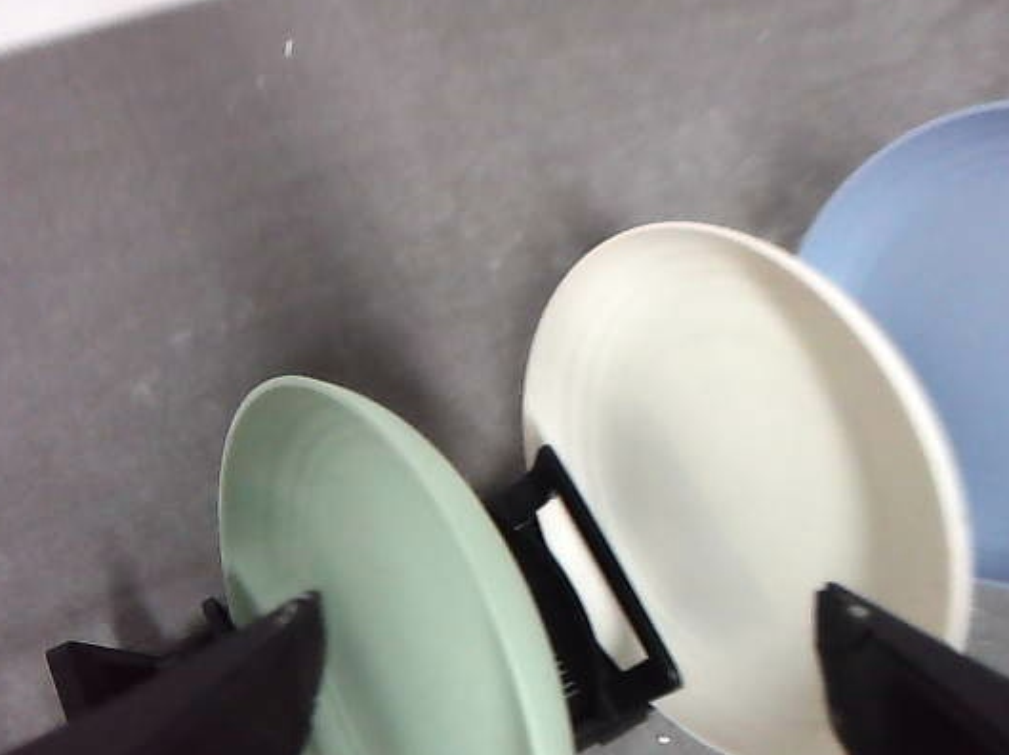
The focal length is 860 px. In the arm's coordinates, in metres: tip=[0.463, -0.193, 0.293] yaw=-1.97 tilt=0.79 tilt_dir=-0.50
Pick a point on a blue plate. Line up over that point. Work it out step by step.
Blue plate: at (1000, 235)
Going straight down, the gripper lands at: (540, 724)
Error right in the picture ≈ 0.197 m
Error up in the picture ≈ 0.206 m
Picture right, in the arm's axes = (cos(yaw), sin(yaw)) = (cos(-1.97), sin(-1.97)) = (-0.389, -0.921)
Picture up, in the arm's axes = (-sin(yaw), cos(yaw)) = (0.921, -0.389)
Move = error right * picture right + error up * picture up = 0.197 * (-0.389, -0.921) + 0.206 * (0.921, -0.389) = (0.113, -0.262) m
New position = tip + move = (0.463, -0.193) + (0.113, -0.262) = (0.576, -0.455) m
Length of the move = sqrt(0.113^2 + (-0.262)^2) = 0.285 m
Already lined up (within 0.02 m)? 0.285 >= 0.02, so no
